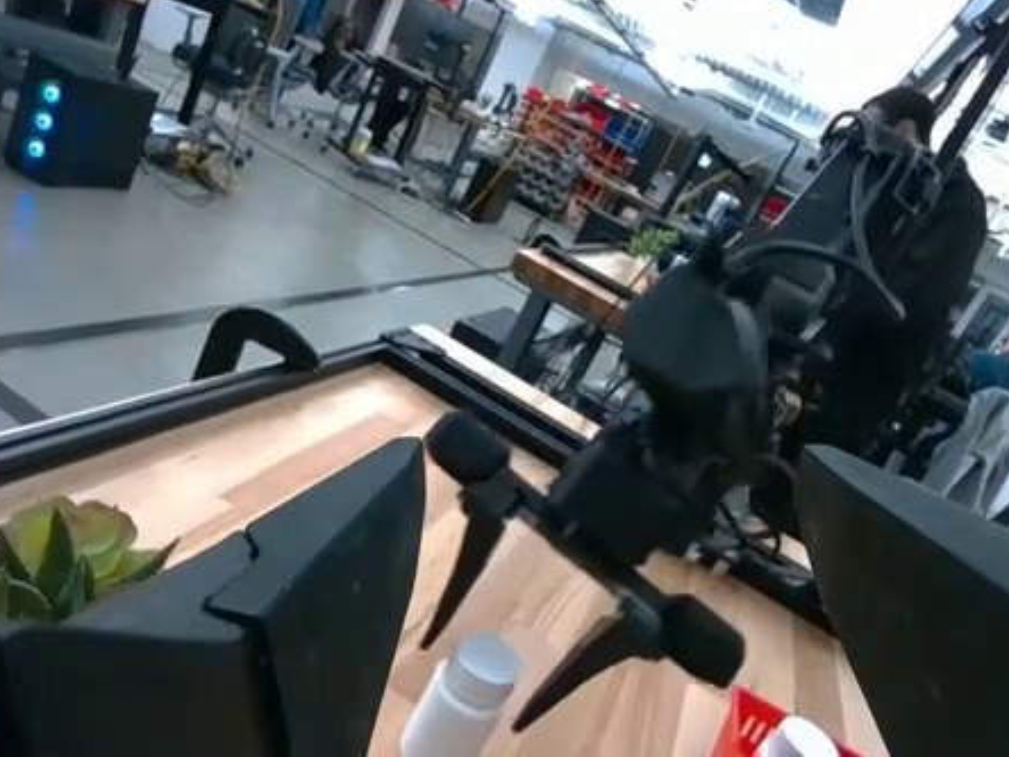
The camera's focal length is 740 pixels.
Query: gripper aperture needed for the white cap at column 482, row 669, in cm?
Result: about 3.2 centimeters
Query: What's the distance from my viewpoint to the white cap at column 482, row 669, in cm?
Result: about 35.3 centimeters
